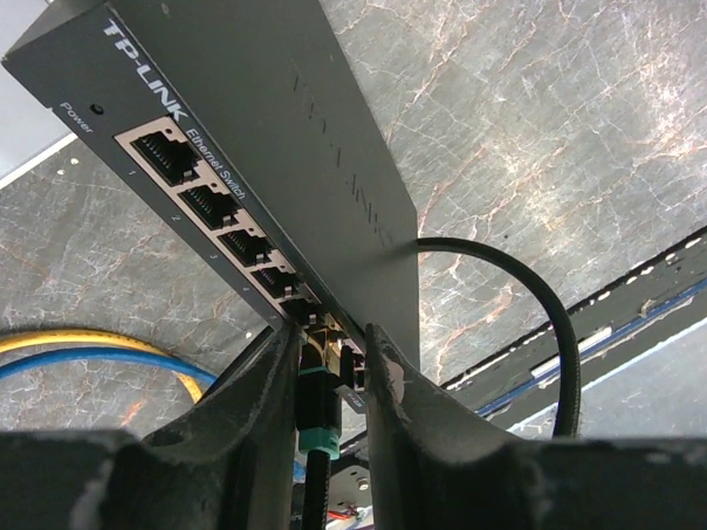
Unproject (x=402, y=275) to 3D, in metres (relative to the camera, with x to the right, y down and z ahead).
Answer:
(0.019, 0.004, 0.202)

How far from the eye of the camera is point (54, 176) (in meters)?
0.192

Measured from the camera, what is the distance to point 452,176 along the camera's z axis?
0.250 m

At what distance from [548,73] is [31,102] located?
0.204 meters

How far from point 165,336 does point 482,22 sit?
213mm

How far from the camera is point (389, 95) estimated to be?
0.211 m

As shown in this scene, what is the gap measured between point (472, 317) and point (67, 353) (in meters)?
0.239

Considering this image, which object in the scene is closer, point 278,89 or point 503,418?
point 278,89

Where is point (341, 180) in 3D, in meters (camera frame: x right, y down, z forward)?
(-0.004, -0.027, 0.161)

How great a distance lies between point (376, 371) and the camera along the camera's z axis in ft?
0.340

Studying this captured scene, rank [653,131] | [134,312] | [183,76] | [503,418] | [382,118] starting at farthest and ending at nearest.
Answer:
[503,418] → [653,131] → [134,312] → [382,118] → [183,76]

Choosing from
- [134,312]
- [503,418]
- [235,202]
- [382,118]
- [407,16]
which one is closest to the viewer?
[235,202]

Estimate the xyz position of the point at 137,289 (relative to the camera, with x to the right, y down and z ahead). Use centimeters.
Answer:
(-10.4, 1.2, 24.1)

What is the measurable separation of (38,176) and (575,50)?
0.749 ft

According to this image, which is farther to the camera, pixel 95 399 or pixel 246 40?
pixel 95 399

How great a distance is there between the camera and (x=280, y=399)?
0.305ft

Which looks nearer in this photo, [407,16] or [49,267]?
[407,16]

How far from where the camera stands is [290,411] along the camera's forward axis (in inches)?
4.38

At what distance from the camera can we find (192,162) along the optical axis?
0.105m

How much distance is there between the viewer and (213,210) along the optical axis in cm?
11.5

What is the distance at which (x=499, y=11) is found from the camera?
0.200 metres

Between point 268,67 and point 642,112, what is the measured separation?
21.4cm

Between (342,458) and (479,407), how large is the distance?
4.80 inches
